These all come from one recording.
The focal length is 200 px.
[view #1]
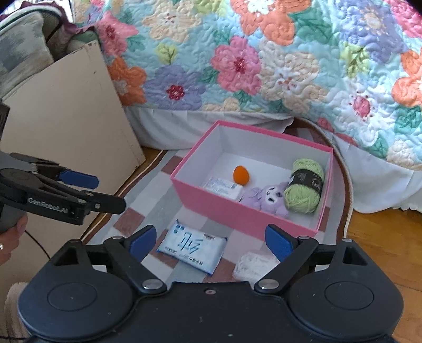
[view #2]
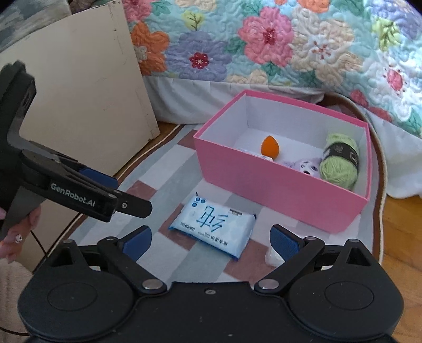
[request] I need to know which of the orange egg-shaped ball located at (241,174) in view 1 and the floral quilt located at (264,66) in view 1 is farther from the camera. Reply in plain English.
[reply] The orange egg-shaped ball, it's more distant.
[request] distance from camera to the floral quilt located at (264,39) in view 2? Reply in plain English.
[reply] The depth is 356 mm.
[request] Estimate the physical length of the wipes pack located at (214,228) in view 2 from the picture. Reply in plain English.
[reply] I'd guess 120 mm.
